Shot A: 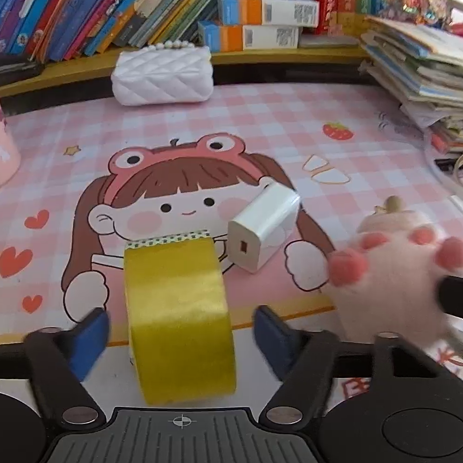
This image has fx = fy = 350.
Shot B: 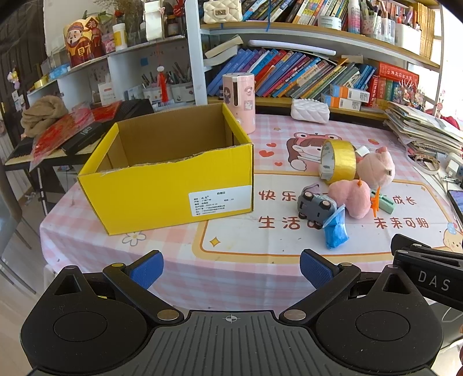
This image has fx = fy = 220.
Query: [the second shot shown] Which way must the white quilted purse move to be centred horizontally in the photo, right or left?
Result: left
